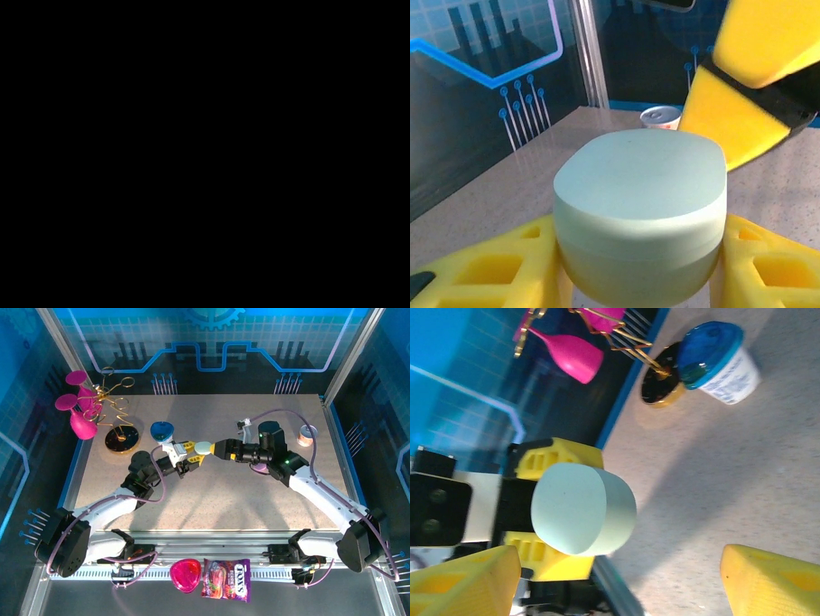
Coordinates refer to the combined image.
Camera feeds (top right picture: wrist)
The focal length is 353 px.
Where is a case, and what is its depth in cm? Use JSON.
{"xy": [639, 210], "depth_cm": 6.5}
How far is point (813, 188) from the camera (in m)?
0.491
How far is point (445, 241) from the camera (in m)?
0.494
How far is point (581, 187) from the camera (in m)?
0.072
